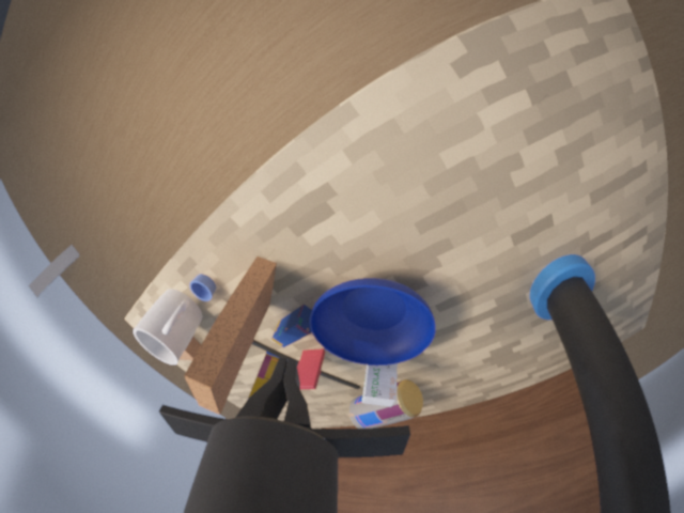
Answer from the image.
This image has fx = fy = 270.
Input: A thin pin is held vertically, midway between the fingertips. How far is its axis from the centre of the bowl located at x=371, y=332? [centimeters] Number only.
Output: 10
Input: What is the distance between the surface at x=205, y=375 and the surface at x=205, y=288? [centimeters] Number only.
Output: 20
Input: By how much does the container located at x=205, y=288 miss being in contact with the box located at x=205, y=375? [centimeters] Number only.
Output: 6
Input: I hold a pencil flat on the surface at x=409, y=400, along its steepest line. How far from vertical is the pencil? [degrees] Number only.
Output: 0
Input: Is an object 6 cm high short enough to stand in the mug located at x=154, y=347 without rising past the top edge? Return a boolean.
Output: True
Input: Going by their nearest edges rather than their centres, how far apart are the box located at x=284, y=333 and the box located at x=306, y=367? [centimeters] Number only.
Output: 5
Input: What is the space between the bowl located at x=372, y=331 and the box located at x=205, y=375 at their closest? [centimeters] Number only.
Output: 5
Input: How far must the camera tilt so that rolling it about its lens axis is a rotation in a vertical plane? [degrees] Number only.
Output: 53
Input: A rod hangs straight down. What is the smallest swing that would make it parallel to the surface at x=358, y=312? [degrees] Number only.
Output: 90
